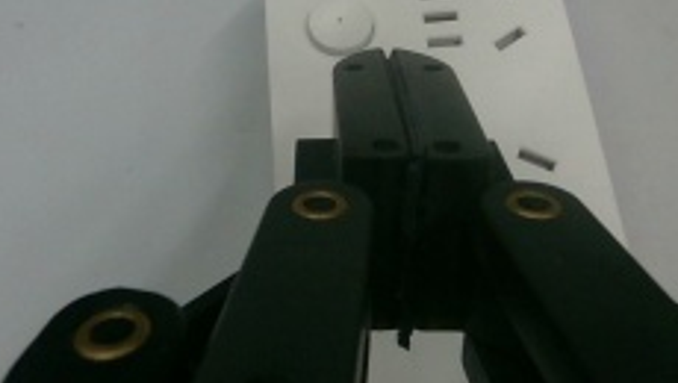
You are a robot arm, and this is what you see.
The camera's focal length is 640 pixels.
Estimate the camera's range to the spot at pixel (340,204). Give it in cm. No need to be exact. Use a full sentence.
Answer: The spot at pixel (340,204) appears at a camera distance of 8 centimetres.
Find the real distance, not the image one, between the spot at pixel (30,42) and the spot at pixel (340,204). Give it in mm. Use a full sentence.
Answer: In the real scene, the spot at pixel (30,42) and the spot at pixel (340,204) are separated by 137 millimetres, point to point.
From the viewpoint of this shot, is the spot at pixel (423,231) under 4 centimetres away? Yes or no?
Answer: no
